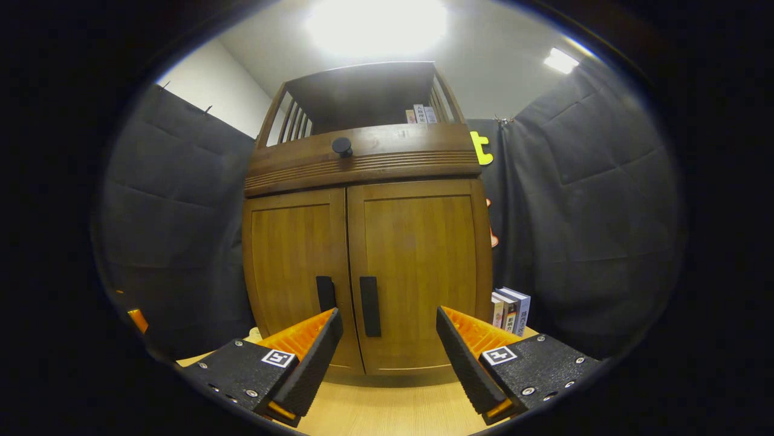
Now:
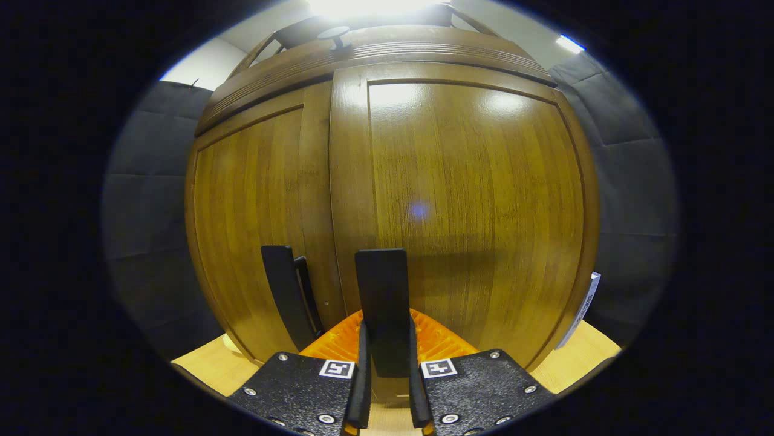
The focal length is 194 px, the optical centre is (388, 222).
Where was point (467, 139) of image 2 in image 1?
[405, 232]
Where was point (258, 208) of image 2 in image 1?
[308, 256]
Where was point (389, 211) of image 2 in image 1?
[370, 262]
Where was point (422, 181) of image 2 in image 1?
[384, 251]
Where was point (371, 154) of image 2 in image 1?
[364, 239]
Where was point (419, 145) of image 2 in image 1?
[384, 235]
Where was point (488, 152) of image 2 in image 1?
[414, 237]
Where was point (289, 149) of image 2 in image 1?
[325, 230]
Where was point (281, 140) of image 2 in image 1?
[320, 224]
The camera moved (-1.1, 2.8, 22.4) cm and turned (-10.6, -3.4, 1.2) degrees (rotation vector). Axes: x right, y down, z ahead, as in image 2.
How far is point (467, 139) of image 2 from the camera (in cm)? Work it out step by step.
Match in image 1: (405, 232)
Lens distortion: too large to triangulate
Estimated depth ≈ 13.5 cm
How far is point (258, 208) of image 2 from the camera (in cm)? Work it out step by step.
Match in image 1: (308, 256)
Lens distortion: too large to triangulate
Estimated depth ≈ 16.1 cm
